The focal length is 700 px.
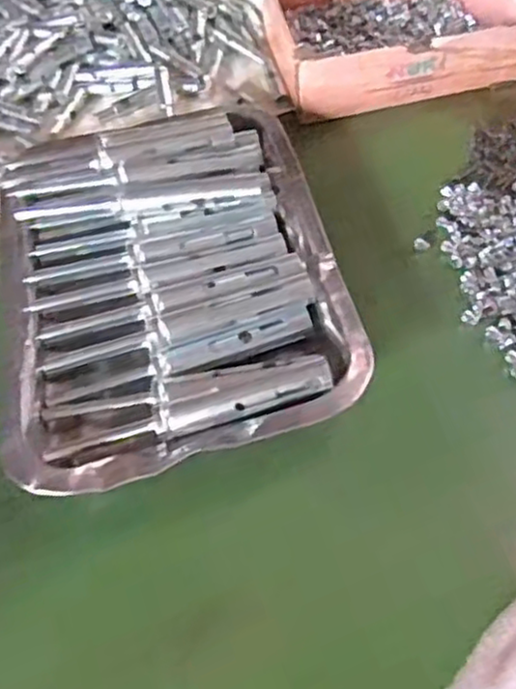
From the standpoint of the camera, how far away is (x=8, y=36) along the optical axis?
565 mm

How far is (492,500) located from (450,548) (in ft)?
0.106

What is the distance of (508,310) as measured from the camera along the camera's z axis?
388 millimetres

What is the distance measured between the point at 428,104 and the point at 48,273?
0.956 feet

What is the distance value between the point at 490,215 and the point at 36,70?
366 mm

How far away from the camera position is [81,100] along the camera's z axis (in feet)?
1.741

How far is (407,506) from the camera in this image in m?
0.369

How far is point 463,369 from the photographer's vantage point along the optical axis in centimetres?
38.1

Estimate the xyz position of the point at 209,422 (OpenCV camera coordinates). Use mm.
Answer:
(-23, 37, 344)

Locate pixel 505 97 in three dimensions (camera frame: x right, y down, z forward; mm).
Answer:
(180, -179, 480)

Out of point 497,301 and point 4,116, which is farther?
point 4,116

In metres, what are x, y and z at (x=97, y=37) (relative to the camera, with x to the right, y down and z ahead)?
(-0.130, -0.248, 0.551)

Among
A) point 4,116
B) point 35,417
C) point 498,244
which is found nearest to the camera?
point 35,417

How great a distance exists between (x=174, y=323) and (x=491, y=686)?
224mm

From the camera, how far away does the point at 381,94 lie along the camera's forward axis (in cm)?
47.6

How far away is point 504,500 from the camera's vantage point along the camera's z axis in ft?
1.176

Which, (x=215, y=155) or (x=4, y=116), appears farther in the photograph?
(x=4, y=116)

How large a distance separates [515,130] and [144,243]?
262 millimetres

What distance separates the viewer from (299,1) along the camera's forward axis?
53.0cm

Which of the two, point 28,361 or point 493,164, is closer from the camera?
point 28,361

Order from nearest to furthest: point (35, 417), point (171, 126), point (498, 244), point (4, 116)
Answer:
point (35, 417) → point (498, 244) → point (171, 126) → point (4, 116)

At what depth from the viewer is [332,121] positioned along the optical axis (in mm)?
505

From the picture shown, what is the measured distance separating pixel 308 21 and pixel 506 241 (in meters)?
0.252
